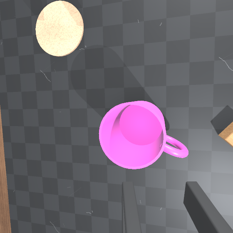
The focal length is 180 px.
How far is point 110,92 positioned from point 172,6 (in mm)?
171

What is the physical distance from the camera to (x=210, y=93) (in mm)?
288

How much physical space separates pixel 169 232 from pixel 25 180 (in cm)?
31.1

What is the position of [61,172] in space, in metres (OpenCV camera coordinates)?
(-0.113, 0.115, 0.370)

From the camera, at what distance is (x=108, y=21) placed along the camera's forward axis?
0.315m

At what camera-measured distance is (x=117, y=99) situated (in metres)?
0.326

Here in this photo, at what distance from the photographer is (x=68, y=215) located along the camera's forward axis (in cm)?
37.6

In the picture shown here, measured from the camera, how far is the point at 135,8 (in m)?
0.302

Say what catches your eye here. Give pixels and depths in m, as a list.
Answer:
- coaster (59,28): 0.334 m
- mug (137,135): 0.319 m

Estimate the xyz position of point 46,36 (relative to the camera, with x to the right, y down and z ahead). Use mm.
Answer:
(-134, -152, 343)

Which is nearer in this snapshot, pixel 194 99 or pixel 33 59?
pixel 194 99

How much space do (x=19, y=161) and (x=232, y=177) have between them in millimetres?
413

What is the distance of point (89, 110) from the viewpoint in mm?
341

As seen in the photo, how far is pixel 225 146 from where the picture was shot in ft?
0.952

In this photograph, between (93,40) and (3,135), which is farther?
(3,135)

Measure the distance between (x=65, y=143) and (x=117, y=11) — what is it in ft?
0.860

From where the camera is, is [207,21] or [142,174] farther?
[142,174]

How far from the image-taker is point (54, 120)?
361 millimetres
